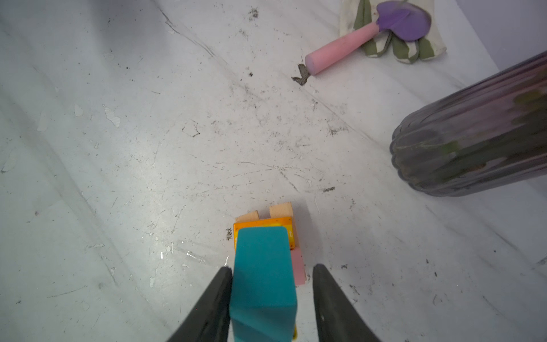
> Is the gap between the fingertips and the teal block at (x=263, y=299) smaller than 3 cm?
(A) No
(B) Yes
B
